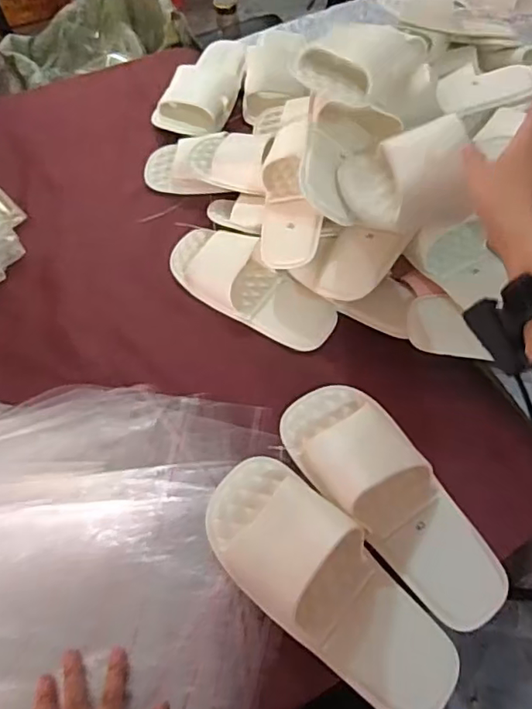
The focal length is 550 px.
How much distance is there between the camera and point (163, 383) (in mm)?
670

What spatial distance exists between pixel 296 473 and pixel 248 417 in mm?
89

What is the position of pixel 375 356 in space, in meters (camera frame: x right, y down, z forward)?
(0.130, 0.001, 0.641)

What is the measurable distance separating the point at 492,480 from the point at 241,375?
0.302m

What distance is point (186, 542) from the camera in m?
0.553

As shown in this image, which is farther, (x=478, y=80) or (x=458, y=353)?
(x=478, y=80)

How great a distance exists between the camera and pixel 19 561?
20.99 inches

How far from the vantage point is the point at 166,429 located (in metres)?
0.614

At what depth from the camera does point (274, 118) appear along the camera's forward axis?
77.5 centimetres

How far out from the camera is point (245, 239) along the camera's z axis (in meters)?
0.692

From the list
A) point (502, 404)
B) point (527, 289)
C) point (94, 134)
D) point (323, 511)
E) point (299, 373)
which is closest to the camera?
point (527, 289)

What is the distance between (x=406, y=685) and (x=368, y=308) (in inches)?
14.93

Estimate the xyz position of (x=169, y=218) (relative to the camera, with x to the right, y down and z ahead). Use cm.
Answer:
(-13.2, -18.8, 75.5)

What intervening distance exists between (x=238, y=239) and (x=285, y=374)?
185 millimetres

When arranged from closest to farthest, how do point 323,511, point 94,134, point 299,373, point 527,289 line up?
point 527,289 < point 323,511 < point 299,373 < point 94,134

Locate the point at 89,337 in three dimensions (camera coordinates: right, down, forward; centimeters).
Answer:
(-21.5, -2.2, 68.4)

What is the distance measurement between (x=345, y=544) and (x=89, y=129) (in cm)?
73.0

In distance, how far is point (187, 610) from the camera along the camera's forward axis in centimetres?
52.2

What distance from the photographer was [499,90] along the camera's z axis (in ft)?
2.253

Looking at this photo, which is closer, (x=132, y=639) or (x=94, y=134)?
(x=132, y=639)

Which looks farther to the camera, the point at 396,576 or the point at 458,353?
the point at 458,353

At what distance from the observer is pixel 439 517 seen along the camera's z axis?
1.780 ft

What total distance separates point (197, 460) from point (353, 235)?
1.034 feet
